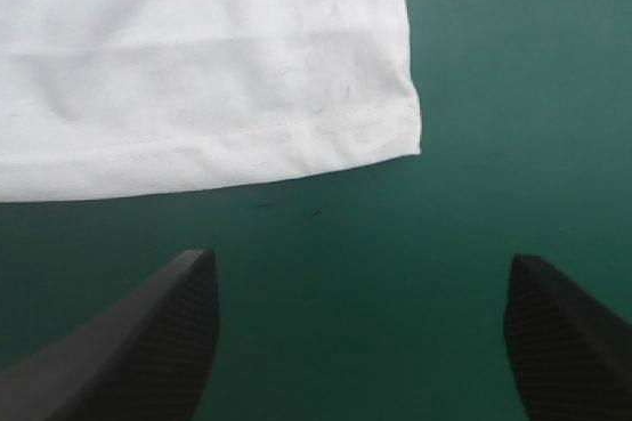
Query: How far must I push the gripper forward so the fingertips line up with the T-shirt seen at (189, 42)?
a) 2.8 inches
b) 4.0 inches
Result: b) 4.0 inches
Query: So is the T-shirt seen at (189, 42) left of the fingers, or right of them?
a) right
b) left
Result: b) left
